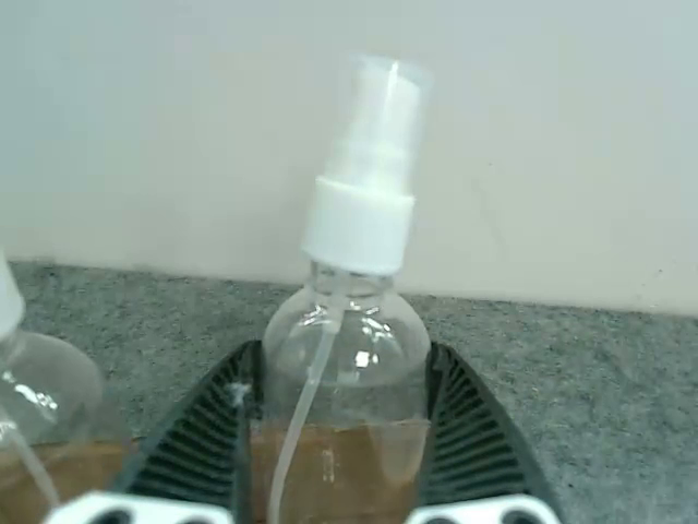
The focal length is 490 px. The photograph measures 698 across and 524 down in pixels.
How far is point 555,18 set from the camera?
7.72 inches

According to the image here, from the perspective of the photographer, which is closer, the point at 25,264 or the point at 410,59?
the point at 410,59

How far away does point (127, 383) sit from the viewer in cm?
22.3

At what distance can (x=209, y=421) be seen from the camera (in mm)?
94

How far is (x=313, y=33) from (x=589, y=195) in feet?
0.482

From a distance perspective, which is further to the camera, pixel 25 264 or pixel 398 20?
pixel 25 264

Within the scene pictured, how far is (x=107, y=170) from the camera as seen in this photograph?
0.264 metres

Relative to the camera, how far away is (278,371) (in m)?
0.116

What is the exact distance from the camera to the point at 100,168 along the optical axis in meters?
0.264

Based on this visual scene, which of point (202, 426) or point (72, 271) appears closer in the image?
point (202, 426)

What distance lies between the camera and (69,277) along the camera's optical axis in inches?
11.43

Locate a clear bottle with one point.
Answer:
(346, 340)

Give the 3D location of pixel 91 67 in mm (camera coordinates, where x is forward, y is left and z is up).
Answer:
(234, 128, 93)

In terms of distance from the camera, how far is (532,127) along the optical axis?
220 millimetres

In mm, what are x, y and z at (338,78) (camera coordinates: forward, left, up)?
(221, 10, 83)

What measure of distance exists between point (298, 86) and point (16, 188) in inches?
7.04

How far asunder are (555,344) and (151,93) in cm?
23.0

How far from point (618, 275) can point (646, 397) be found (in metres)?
0.067
